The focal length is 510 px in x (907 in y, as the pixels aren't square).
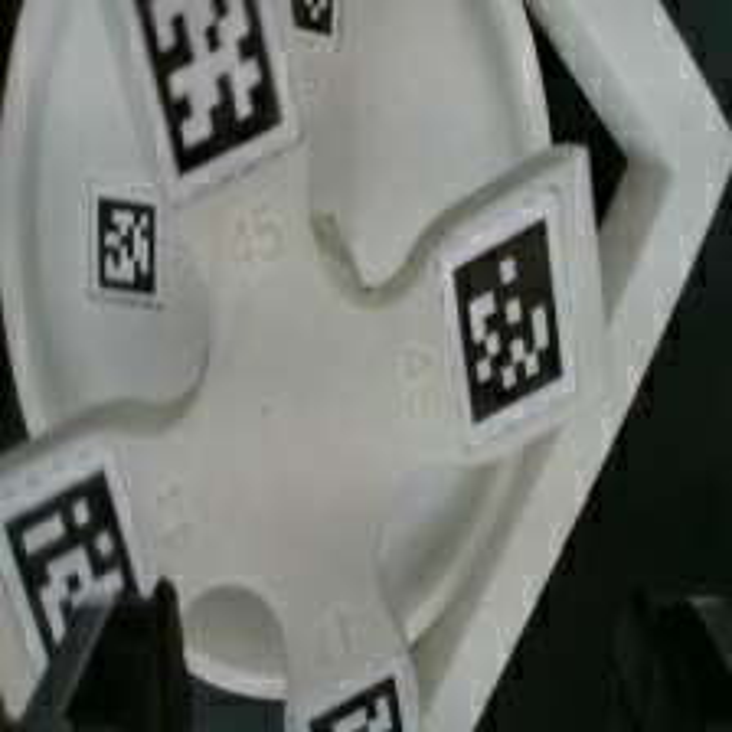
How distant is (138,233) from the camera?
195 mm

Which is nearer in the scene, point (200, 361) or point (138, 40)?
point (138, 40)

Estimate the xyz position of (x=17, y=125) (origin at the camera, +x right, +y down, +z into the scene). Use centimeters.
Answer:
(-11.9, -4.4, 17.4)

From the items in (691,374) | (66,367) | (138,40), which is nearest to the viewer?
(138,40)

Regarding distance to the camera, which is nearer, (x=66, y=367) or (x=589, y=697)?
(x=66, y=367)

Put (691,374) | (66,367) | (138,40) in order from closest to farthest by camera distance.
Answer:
(138,40) < (66,367) < (691,374)

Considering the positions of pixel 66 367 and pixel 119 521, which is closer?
pixel 119 521

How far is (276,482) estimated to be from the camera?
0.344ft

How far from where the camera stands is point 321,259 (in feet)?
0.33

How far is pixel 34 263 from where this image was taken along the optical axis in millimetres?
185

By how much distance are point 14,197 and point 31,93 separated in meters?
0.02

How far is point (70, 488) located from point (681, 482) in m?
0.25

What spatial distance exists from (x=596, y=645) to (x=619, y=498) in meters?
0.04

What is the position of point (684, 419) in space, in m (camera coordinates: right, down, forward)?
(0.144, 0.016, 0.238)

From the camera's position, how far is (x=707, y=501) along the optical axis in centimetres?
24.6

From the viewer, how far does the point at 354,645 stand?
0.11 m

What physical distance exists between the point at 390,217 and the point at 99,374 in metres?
0.12

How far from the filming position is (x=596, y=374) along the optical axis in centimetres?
11.1

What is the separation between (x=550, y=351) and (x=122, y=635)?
8.4cm

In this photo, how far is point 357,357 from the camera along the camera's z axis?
0.10 meters

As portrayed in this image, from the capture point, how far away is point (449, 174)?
8.14 inches

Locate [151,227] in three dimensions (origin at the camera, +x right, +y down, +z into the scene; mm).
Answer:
(-83, -28, 196)
